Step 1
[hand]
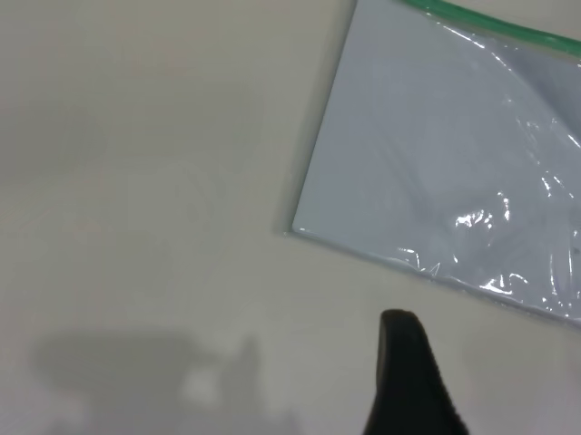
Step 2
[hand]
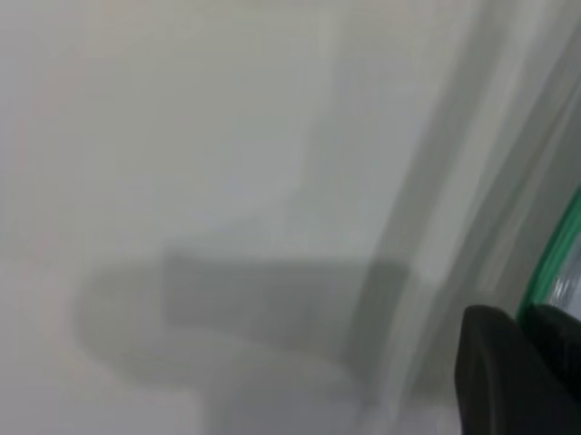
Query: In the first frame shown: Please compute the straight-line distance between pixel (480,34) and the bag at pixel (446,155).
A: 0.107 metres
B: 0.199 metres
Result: A
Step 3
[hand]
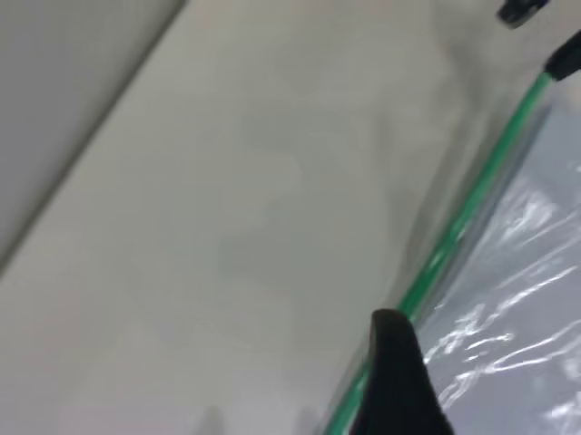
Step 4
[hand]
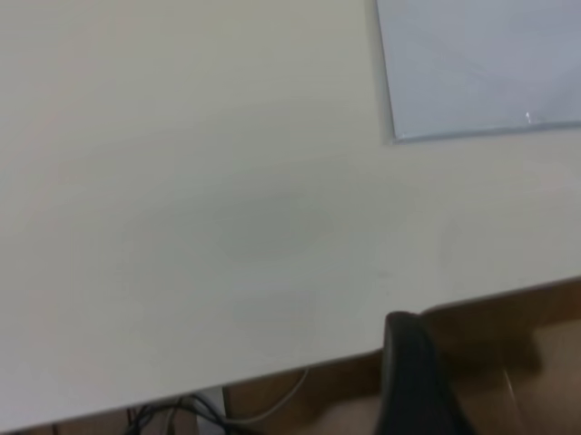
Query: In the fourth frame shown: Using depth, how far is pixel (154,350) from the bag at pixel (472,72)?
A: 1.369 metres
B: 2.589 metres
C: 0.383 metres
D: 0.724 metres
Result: C
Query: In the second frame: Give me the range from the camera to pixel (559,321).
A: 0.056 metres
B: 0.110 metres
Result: B
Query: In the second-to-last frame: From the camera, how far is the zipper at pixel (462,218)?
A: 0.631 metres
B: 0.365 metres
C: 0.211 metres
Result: B
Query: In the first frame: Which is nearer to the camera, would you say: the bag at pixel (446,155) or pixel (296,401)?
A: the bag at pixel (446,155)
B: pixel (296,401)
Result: B
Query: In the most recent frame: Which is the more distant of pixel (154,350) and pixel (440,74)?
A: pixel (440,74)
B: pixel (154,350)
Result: A
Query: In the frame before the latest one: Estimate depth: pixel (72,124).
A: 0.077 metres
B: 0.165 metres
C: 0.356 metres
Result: C
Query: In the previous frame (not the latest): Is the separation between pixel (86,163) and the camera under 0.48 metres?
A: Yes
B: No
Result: A
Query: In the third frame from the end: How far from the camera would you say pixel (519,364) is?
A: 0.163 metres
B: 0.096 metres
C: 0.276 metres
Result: B
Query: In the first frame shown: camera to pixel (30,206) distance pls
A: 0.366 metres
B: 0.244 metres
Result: A
